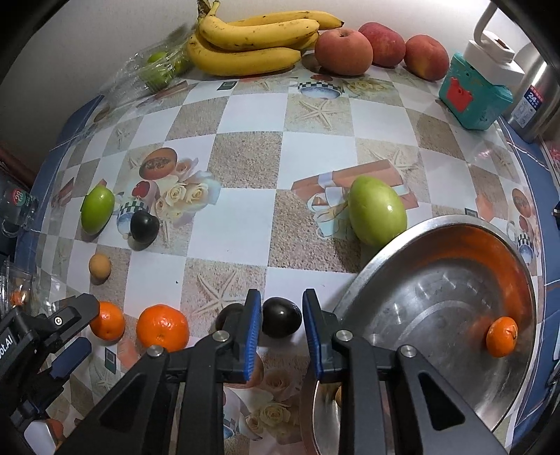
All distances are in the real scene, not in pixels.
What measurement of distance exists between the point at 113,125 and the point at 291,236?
34.4 cm

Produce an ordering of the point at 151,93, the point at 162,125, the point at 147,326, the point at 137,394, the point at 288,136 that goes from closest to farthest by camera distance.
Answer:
the point at 137,394, the point at 147,326, the point at 288,136, the point at 162,125, the point at 151,93

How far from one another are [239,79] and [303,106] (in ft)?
0.35

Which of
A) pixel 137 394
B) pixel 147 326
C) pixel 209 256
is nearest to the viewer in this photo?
pixel 137 394

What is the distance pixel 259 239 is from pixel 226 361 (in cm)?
10.3

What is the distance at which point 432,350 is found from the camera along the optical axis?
121 mm

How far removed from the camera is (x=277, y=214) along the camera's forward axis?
16.4cm

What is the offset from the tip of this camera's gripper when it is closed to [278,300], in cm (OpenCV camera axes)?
(-0.2, 0.1, 0.3)

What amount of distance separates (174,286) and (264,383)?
0.10 metres

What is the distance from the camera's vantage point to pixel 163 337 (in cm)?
11.7

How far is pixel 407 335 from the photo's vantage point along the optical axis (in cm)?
12.8

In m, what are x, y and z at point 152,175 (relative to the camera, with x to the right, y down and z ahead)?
(-0.134, -0.070, 0.192)

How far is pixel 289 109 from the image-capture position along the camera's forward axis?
191mm

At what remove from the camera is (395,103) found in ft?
0.60

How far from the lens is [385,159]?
166 mm

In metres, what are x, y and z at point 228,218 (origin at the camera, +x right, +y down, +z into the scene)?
(-0.041, -0.018, 0.168)

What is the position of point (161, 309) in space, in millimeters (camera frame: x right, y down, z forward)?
(-81, 48, 128)

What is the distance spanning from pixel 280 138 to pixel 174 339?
0.19 metres

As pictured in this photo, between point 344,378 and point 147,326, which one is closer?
point 344,378

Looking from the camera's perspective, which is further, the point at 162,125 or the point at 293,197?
the point at 162,125

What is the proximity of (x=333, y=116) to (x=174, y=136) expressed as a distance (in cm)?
17.3

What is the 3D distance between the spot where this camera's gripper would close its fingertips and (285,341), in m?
0.04

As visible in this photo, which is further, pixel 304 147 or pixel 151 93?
pixel 151 93

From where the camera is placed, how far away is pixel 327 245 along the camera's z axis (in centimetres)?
15.4

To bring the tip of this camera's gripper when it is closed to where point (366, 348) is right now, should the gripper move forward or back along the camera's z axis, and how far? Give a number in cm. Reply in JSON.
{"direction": "back", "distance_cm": 6.1}

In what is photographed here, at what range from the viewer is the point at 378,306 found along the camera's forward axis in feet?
0.43

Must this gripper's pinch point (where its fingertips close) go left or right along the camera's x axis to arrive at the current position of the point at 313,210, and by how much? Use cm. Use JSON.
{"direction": "right", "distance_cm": 2.5}
